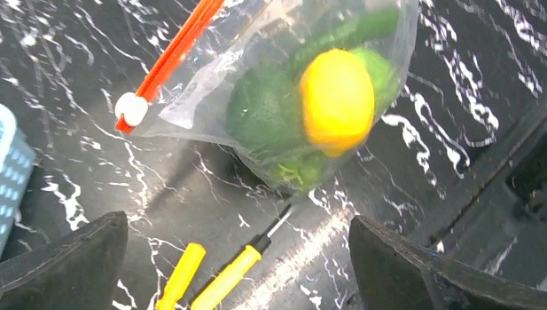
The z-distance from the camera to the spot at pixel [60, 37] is 384 mm.
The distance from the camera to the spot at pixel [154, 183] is 369 mm.
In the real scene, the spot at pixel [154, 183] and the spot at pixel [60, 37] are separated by 182 mm, point to point.
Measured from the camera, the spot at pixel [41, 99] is 361 mm away.
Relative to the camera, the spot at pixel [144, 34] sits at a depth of 410 mm.
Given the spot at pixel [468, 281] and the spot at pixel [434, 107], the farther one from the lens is the spot at pixel [434, 107].
